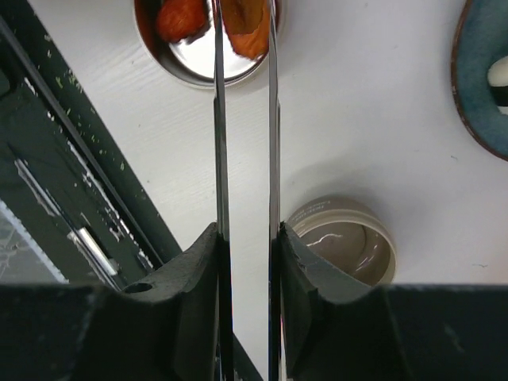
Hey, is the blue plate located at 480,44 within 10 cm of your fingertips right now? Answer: no
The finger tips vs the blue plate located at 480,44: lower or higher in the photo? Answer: lower
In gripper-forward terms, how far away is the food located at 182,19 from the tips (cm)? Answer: 17.4 cm
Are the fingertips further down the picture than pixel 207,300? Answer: no
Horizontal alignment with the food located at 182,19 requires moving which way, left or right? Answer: left
